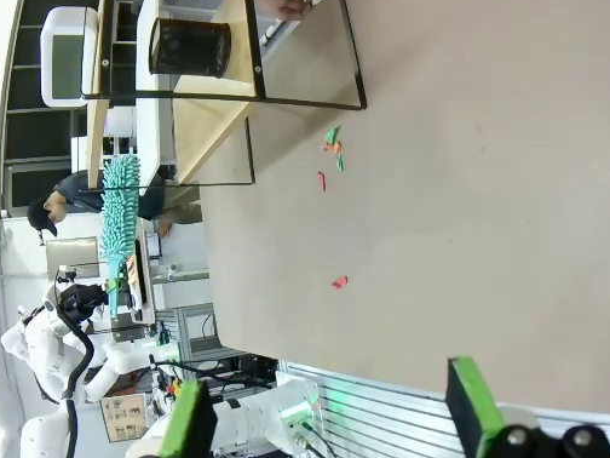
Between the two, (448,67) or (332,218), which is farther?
(332,218)

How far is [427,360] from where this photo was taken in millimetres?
505

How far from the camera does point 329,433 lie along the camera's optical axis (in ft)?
3.250

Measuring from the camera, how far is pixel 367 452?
0.866 metres

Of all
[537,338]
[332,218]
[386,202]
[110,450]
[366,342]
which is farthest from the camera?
[110,450]

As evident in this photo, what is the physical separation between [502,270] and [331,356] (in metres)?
0.374

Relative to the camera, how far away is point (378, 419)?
829 millimetres

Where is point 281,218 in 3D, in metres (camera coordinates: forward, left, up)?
(0.817, 0.044, 0.019)

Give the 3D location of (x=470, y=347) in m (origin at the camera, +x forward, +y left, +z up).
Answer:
(0.444, -0.182, -0.129)

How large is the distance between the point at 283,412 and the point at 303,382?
4.07 inches

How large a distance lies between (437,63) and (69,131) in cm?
581.5

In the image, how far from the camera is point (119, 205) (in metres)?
1.023

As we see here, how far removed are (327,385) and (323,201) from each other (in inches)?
20.41

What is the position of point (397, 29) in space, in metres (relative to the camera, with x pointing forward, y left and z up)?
(0.505, -0.115, 0.253)

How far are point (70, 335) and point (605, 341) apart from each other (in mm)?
1165

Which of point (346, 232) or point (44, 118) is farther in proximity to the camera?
point (44, 118)

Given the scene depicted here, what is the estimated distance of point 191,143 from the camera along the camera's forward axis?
0.740 meters

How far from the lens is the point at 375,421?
0.834 m

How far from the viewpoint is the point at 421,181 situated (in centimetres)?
49.7

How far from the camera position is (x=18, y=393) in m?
4.722

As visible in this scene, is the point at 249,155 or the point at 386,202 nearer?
the point at 386,202

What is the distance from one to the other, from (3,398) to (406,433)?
525.6 centimetres

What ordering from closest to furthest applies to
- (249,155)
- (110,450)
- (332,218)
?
(332,218)
(249,155)
(110,450)
